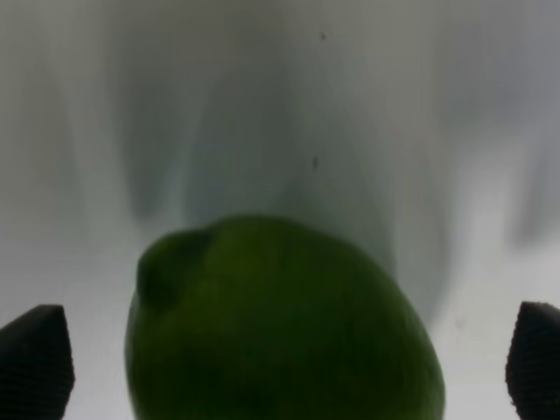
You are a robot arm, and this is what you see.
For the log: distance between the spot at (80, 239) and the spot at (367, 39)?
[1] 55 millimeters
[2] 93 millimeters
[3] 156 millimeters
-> [2] 93 millimeters
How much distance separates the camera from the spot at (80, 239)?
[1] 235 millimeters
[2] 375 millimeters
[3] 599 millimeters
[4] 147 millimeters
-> [4] 147 millimeters
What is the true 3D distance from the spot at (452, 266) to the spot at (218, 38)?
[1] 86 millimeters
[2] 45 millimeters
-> [1] 86 millimeters
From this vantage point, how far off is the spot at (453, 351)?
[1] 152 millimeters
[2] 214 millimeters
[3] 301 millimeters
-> [1] 152 millimeters
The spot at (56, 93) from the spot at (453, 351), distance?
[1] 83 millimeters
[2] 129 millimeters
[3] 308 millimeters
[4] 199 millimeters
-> [2] 129 millimeters
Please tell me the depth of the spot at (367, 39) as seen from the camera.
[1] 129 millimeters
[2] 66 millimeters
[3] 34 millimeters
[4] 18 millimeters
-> [1] 129 millimeters
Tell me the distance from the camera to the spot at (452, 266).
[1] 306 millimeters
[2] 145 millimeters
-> [2] 145 millimeters
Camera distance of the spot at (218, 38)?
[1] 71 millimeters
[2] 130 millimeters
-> [2] 130 millimeters
